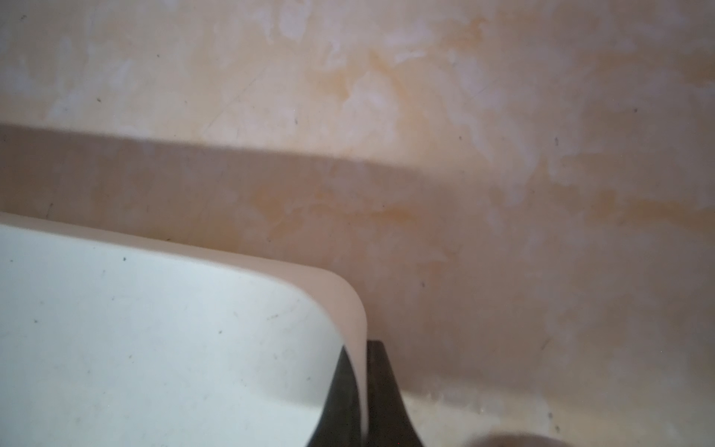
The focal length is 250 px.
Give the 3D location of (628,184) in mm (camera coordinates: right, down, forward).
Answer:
(103, -13, 95)

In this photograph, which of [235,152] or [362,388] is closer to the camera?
[362,388]

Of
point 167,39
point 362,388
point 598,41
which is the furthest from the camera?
point 167,39

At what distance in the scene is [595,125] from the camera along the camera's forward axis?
9.6cm

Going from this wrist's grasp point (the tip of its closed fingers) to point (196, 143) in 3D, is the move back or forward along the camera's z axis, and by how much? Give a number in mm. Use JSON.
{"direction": "forward", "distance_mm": 21}

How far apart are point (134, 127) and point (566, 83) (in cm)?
19.0

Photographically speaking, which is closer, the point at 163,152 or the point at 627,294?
the point at 627,294

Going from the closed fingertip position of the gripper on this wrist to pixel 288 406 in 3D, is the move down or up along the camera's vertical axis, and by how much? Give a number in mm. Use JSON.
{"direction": "down", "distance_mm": 22}

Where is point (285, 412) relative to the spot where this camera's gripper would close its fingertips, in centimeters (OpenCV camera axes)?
(-3.1, 2.4, 1.0)

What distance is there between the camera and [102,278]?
0.112 m

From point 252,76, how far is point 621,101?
0.490 ft

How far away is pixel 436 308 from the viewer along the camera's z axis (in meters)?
0.104

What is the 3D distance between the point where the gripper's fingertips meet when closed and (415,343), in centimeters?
2.6

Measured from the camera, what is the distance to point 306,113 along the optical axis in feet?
0.359

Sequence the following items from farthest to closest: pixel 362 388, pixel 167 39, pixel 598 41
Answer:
pixel 167 39, pixel 598 41, pixel 362 388

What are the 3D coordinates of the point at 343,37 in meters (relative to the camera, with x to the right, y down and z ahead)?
(-0.006, -0.073, 0.107)

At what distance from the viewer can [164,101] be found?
0.118 m

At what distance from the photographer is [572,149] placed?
97mm

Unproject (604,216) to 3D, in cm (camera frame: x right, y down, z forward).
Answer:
(9.5, -0.2, 9.6)

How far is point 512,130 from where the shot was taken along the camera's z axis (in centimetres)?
9.9

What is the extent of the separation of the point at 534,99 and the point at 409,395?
4.84 inches

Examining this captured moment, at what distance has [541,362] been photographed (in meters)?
0.099

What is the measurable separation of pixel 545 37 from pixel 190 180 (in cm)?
16.0

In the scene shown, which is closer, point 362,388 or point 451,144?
point 362,388

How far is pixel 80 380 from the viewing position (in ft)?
0.376

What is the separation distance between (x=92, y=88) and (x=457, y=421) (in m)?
0.221

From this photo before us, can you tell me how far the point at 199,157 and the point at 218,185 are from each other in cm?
1.5
